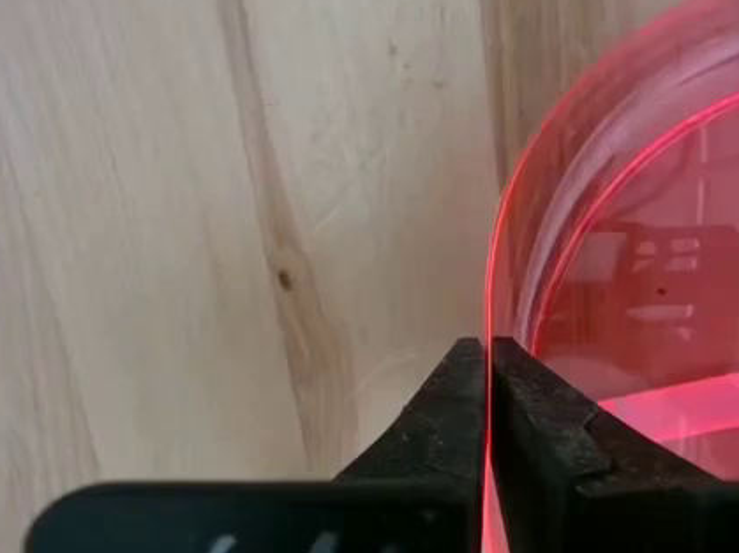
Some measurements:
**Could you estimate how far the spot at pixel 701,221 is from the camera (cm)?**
10.6 centimeters.

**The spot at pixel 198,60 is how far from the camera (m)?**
0.107 meters.

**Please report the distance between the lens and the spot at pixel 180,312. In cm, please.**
11.9 centimeters.

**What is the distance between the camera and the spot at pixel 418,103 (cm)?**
10.4 centimeters.

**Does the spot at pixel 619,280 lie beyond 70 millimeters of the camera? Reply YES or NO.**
YES.

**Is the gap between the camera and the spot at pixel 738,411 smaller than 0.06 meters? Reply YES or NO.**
NO.

